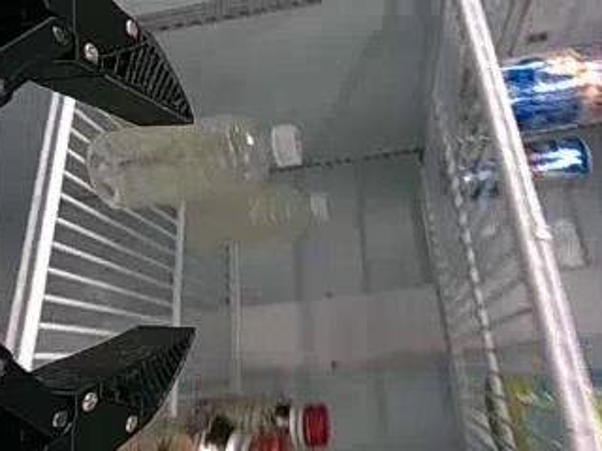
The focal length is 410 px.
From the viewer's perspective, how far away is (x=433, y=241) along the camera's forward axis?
0.525m

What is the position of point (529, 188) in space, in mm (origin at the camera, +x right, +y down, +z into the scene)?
(118, -19, 202)

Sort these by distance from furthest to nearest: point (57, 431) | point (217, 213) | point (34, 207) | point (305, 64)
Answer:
point (217, 213), point (305, 64), point (34, 207), point (57, 431)

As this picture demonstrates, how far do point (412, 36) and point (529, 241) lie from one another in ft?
0.847

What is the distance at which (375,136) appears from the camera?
0.528m

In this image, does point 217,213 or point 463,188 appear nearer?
point 463,188

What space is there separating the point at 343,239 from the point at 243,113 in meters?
0.225

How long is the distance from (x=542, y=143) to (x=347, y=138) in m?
0.235

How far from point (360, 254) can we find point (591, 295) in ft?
0.974

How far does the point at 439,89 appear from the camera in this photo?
0.387 meters

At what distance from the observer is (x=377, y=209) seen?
1.933 feet

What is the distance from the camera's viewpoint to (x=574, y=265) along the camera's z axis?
0.509m

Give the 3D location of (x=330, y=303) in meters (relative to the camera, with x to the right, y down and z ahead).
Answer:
(0.040, 0.105, 0.547)

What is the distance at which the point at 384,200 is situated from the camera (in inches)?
23.26

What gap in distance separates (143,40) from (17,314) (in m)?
0.181

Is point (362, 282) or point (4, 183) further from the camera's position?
point (4, 183)

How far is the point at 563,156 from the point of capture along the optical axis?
0.373 m

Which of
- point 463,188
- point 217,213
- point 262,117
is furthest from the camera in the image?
point 262,117

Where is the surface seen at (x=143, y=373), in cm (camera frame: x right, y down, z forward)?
(-5.6, 5.3, 15.0)

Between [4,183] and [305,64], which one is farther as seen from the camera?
[4,183]

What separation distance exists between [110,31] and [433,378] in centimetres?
51.2

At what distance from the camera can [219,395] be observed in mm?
538

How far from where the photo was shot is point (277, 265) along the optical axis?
597 millimetres
